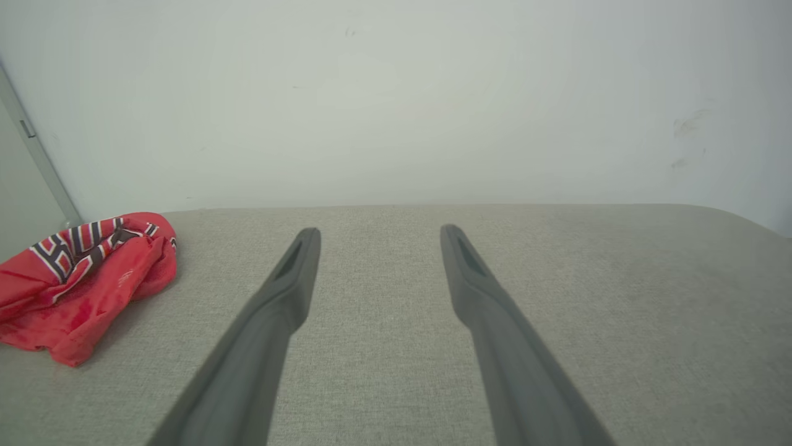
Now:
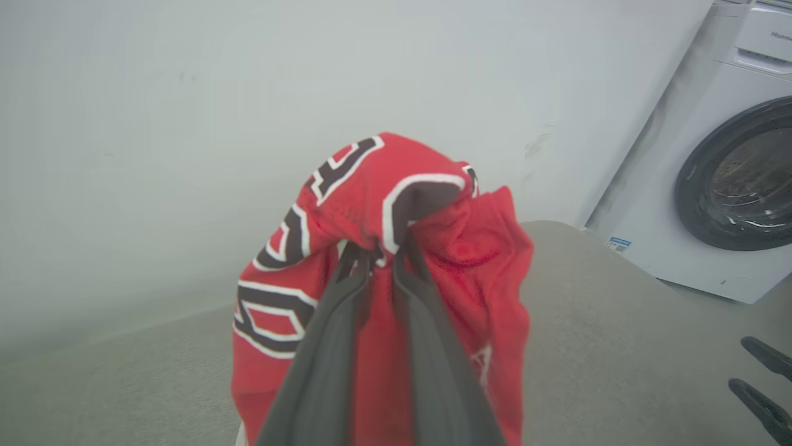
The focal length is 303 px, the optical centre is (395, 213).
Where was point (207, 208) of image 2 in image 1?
[338, 142]
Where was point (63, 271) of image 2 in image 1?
[244, 180]
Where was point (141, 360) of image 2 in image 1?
[280, 215]
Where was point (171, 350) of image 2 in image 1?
[299, 214]
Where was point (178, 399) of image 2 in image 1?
[297, 232]
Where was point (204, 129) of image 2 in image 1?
[341, 77]
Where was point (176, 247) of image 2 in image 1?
[314, 173]
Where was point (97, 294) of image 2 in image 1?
[261, 203]
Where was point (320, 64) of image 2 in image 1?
[428, 23]
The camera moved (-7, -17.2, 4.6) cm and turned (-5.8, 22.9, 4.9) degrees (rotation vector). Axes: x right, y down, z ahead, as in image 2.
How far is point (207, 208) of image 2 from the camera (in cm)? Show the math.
In image 1: (338, 142)
Lens distortion: small
Corrected for the turn = (338, 142) rotated by (5.8, -22.9, -4.9) degrees = (180, 104)
Parallax in y = 104 - 208 = -104 px
Pixels from centre = 104 - 213 = -109 px
Depth = (focal length * move down - pixels from centre * move ahead) / parallax = (303 * (-17.2) - (-109) * 4.6) / (-104) = (-5211.6 - (-501.4)) / (-104) = -4710.2 / (-104) = 45.3 cm
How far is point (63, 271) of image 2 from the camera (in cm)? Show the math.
In image 1: (244, 180)
Lens distortion: too large to triangulate
Depth ~ 41.0 cm
